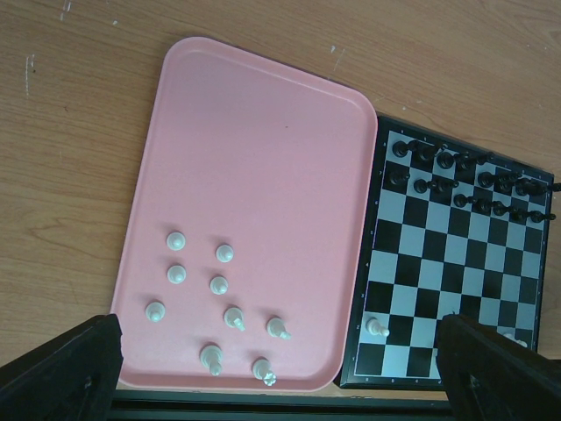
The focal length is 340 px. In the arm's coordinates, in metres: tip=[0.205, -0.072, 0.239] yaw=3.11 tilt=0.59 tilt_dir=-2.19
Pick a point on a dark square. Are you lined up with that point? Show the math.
Dark square: at (419, 355)
Spot straight below the gripper: (192, 263)
Offset right in the image ≈ 0.239 m
Offset up in the image ≈ -0.106 m
Image right, in the arm's axes = (cos(yaw), sin(yaw)) = (cos(3.11), sin(3.11)) = (-1.000, 0.032)
Image up, in the arm's axes = (-sin(yaw), cos(yaw)) = (-0.032, -1.000)
Move = offset right * image right + offset up * image up = 0.239 * (-1.000, 0.032) + (-0.106) * (-0.032, -1.000) = (-0.236, 0.114) m
Target = tip + move = (0.205, -0.072) + (-0.236, 0.114) = (-0.031, 0.042) m
Length of the move = sqrt((-0.236)^2 + 0.114^2) = 0.262 m
Lined up (within 0.02 m)? 0.262 >= 0.02, so no
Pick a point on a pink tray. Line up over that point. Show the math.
Pink tray: at (259, 149)
Spot straight below the gripper: (192, 263)
Offset right in the image ≈ 0.063 m
Offset up in the image ≈ 0.107 m
Image right, in the arm's axes = (cos(yaw), sin(yaw)) = (cos(3.11), sin(3.11)) = (-1.000, 0.032)
Image up, in the arm's axes = (-sin(yaw), cos(yaw)) = (-0.032, -1.000)
Move = offset right * image right + offset up * image up = 0.063 * (-1.000, 0.032) + 0.107 * (-0.032, -1.000) = (-0.066, -0.105) m
Target = tip + move = (0.205, -0.072) + (-0.066, -0.105) = (0.139, -0.177) m
Length of the move = sqrt((-0.066)^2 + (-0.105)^2) = 0.124 m
Lined up before the move (within 0.02 m)? 0.124 >= 0.02, so no
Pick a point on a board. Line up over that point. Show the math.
Board: at (436, 259)
Spot straight below the gripper: (192, 263)
Offset right in the image ≈ 0.264 m
Offset up in the image ≈ -0.004 m
Image right, in the arm's axes = (cos(yaw), sin(yaw)) = (cos(3.11), sin(3.11)) = (-1.000, 0.032)
Image up, in the arm's axes = (-sin(yaw), cos(yaw)) = (-0.032, -1.000)
Move = offset right * image right + offset up * image up = 0.264 * (-1.000, 0.032) + (-0.004) * (-0.032, -1.000) = (-0.264, 0.012) m
Target = tip + move = (0.205, -0.072) + (-0.264, 0.012) = (-0.059, -0.060) m
Length of the move = sqrt((-0.264)^2 + 0.012^2) = 0.264 m
Lined up before the move (within 0.02 m)? 0.264 >= 0.02, so no
